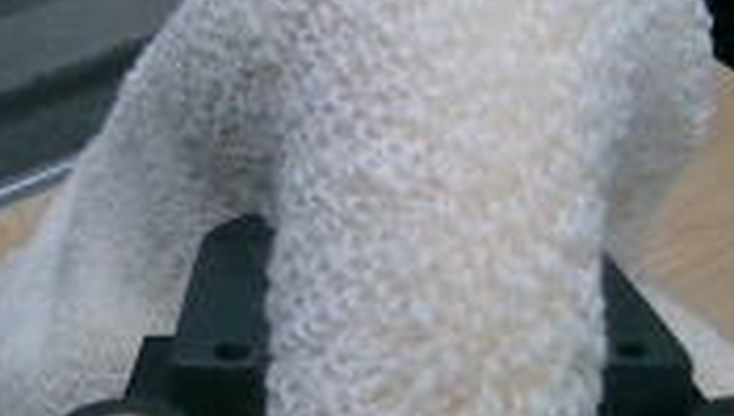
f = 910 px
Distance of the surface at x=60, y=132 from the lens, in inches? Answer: 57.4in
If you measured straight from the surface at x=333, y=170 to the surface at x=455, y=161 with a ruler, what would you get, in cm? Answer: 1.1cm
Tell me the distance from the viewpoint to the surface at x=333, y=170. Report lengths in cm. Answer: 8.4cm
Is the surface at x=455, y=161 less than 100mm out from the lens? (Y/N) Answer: Y
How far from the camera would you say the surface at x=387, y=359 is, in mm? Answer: 77mm
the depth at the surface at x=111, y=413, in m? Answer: 0.073m
